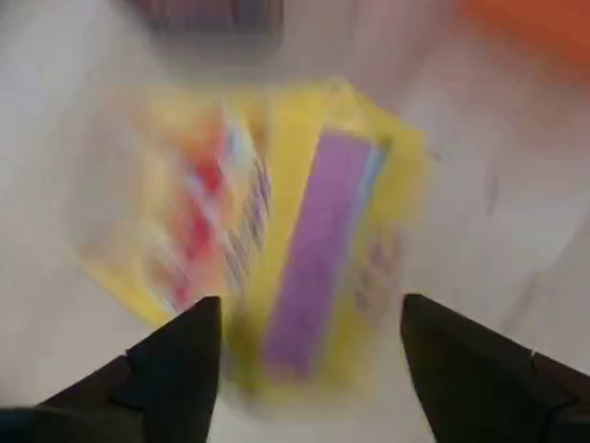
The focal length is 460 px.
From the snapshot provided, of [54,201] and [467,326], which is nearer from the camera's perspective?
[467,326]

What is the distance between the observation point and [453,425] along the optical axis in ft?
0.275

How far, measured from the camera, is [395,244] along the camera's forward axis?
0.668ft

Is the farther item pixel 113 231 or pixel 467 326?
pixel 113 231

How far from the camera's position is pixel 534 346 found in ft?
0.655

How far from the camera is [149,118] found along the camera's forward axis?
0.686 feet

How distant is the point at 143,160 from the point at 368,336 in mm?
129

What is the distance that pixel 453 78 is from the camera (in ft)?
0.671

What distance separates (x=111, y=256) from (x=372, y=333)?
0.124 meters

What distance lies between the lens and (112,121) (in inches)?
8.27

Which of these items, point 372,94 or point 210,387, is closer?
point 210,387

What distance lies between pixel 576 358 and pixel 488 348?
153 millimetres

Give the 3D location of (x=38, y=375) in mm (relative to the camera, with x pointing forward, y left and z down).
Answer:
(208, 122, 73)

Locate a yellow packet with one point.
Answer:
[278, 227]

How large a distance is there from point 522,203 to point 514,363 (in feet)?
0.481

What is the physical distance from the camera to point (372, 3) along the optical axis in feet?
0.678

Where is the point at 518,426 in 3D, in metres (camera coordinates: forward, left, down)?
(0.066, -0.032, 0.029)

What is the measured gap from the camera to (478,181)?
7.97 inches
